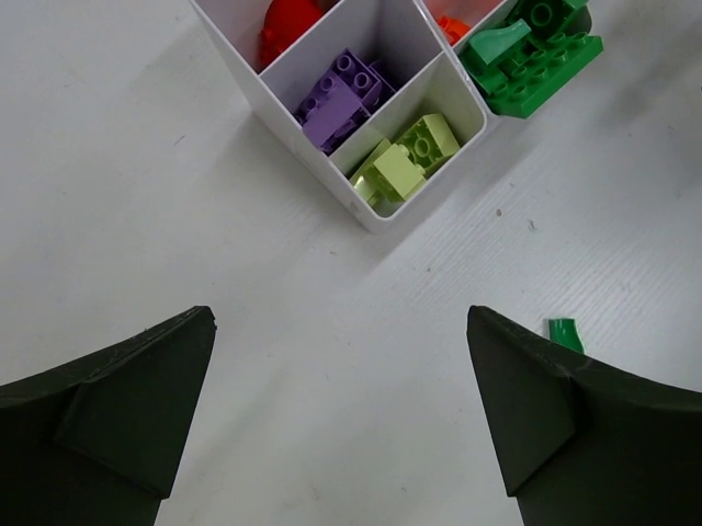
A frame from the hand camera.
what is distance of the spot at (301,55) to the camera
The camera is 23.2 centimetres from the spot at (301,55).

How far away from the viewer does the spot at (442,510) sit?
31.5 centimetres or so.

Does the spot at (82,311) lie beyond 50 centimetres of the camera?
No

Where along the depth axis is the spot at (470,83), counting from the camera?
Its depth is about 25.2 centimetres.

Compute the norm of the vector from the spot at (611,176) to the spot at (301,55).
approx 25.7 centimetres

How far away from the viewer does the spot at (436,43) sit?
The camera is 24.3 centimetres from the spot at (436,43).

